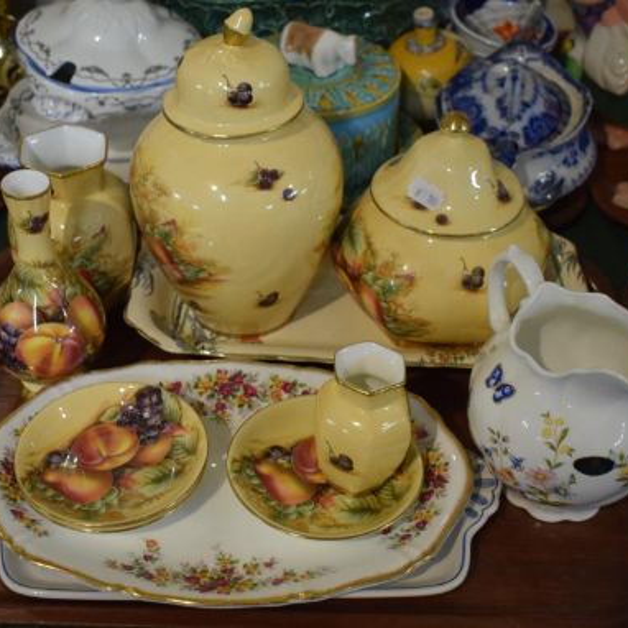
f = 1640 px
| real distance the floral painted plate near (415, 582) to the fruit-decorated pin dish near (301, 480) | 0.106 m |
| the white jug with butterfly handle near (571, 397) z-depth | 1.005 m |
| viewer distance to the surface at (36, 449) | 1.087 m |
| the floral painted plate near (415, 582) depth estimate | 1.034 m |
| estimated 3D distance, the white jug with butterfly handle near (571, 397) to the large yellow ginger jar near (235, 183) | 0.270 m |
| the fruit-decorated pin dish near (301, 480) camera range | 1.082 m |
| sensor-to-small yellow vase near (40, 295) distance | 1.113 m |
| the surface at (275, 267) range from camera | 1.149 m |
